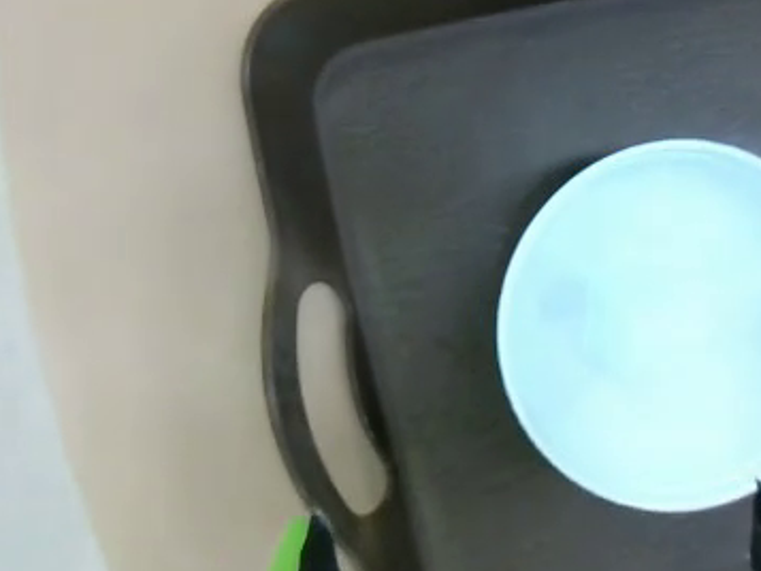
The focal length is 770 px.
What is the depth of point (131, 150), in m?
0.259
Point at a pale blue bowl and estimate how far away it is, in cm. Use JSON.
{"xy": [678, 310], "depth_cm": 27.3}
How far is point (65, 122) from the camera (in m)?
0.255
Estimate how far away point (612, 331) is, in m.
0.275
